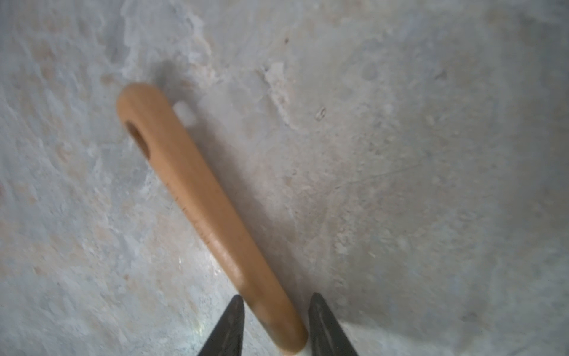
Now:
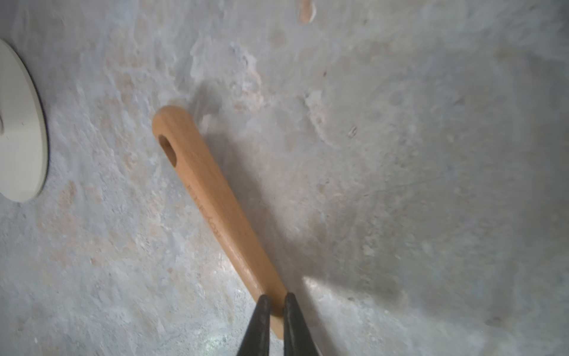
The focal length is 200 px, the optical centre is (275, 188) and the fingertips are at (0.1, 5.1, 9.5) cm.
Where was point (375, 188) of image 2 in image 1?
[348, 180]
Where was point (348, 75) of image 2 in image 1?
[314, 42]
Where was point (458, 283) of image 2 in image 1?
[434, 280]
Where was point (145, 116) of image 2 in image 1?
[75, 96]
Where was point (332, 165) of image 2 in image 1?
[299, 153]
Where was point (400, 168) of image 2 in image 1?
[375, 156]
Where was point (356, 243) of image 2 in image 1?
[328, 241]
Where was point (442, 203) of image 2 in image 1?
[420, 195]
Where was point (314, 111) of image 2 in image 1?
[276, 88]
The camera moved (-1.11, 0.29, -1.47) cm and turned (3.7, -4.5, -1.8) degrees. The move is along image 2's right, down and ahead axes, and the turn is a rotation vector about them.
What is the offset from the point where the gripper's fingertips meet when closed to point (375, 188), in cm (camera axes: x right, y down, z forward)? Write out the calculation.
In image 1: (348, 180)
Lens distortion: small
Corrected for the turn = (348, 180) rotated by (-3.7, 4.5, 1.8) degrees = (366, 195)
Disparity in x = 366 − 375 = -9 px, too small to triangulate
Depth ≈ 9.3 cm
Right of the camera = (x − centre x) × depth ÷ focal length = (375 − 275) × 9.3 ÷ 200 = 4.7 cm
Down from the camera = (y − centre y) × depth ÷ focal length = (188 − 188) × 9.3 ÷ 200 = 0.0 cm
From the fingertips = (right, down, depth) − fingertips = (4.7, 0.0, 9.3) − (0.1, 5.1, 9.5) = (4.6, -5.1, -0.2) cm
Between the fingers? no
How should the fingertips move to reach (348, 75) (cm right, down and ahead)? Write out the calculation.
In image 1: (314, 42)
Lens distortion: small
Corrected for the turn = (314, 42) rotated by (-3.7, 4.5, 1.8) degrees = (333, 60)
Disparity in x = 333 − 348 = -15 px
Pixels from centre = 333 − 275 = 58 px
Depth = (focal length × move right − pixels from centre × move ahead) ÷ disparity = (200 × (-1.11) − 58 × (-1.47)) ÷ (-15) = (-222 − (-85.26)) ÷ (-15) = -136.74 ÷ (-15) = 9.1 cm
Right of the camera ≈ 3.4 cm
Down from the camera ≈ -4.8 cm
From the fingertips = (right, down, depth) − fingertips = (3.4, -4.8, 9.1) − (0.1, 5.1, 9.5) = (3.3, -9.9, -0.4) cm
Between the fingers? no
